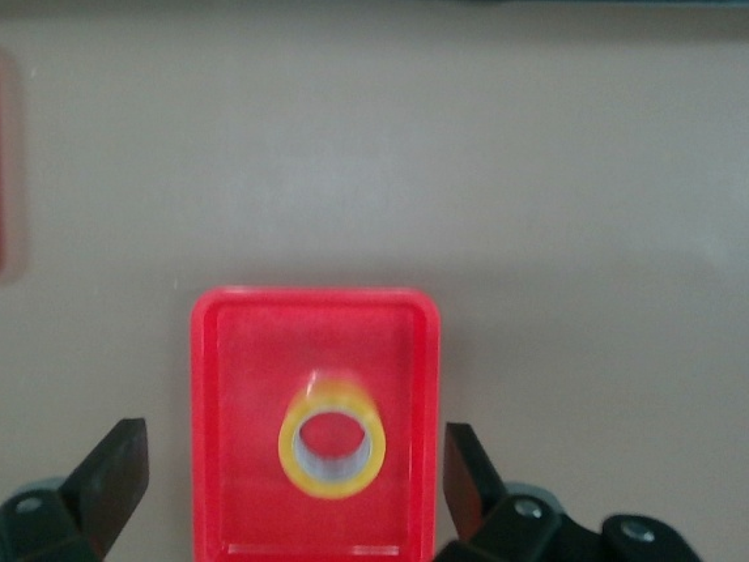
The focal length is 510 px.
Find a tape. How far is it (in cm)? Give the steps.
Pixel: (326, 477)
Edges: (279, 439), (384, 439)
Apparent span = 384 - 279 = 105 px
Real span ~ 11.0 cm
Distance from the camera = focal length * real span / apparent span = 510 * 11.0 / 105 = 53.4 cm
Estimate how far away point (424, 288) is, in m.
0.566
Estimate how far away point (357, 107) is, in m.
0.555
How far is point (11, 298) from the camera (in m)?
0.567
